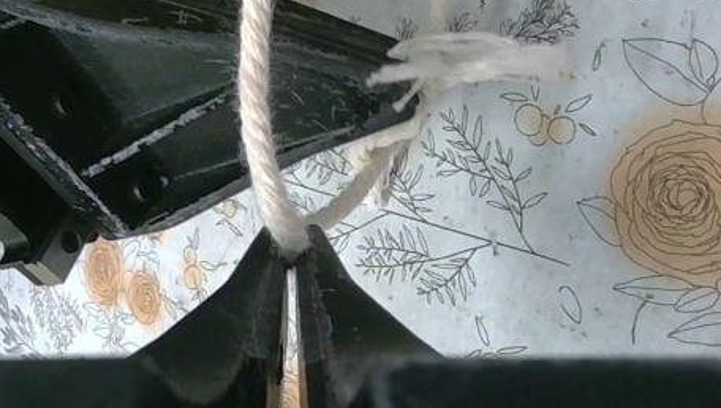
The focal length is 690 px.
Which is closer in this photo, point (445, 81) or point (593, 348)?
point (445, 81)

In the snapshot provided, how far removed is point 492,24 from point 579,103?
1.48 inches

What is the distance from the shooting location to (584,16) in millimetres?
196

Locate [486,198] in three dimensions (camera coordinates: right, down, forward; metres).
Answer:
(0.038, -0.002, 0.218)

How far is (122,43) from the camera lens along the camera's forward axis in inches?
5.70

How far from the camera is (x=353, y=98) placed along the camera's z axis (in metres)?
0.152

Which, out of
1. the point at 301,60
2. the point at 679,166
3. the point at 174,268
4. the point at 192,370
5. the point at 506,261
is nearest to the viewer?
the point at 192,370

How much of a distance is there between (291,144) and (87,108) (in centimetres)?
5.0

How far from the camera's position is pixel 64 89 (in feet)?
0.498

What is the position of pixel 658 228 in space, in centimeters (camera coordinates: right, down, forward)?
(7.7, 0.6, 18.7)

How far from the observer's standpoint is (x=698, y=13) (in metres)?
0.178

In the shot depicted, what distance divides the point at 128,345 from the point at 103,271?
0.043 metres

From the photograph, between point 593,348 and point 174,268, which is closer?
point 593,348

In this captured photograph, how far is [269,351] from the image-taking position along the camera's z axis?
3.13 inches

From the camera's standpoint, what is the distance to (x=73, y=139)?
15.4 centimetres

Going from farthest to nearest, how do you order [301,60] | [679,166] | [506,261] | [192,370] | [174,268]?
[174,268], [506,261], [679,166], [301,60], [192,370]

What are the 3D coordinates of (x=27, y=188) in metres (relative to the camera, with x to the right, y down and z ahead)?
(-0.082, -0.004, 0.161)

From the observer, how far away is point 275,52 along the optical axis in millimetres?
144

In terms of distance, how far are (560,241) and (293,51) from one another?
4.05 inches

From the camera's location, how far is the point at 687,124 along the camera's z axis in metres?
0.181

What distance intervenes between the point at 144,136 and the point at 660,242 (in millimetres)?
134

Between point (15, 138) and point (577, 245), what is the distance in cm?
15.2

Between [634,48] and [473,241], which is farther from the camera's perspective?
[473,241]
